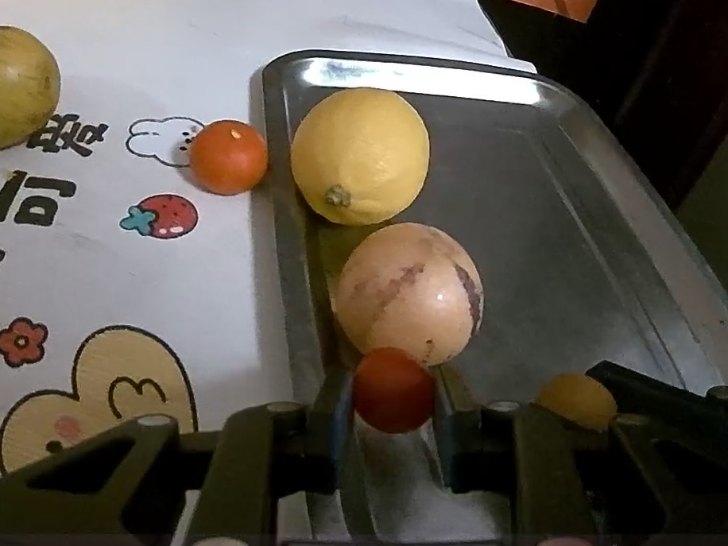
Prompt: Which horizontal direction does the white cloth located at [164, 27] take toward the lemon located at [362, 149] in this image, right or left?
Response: right

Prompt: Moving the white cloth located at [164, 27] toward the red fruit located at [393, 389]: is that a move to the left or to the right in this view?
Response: right

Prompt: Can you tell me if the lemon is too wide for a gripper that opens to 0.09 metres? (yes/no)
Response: no

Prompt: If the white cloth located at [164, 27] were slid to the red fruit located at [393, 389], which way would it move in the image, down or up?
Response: down

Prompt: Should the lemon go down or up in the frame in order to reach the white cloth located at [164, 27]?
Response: up

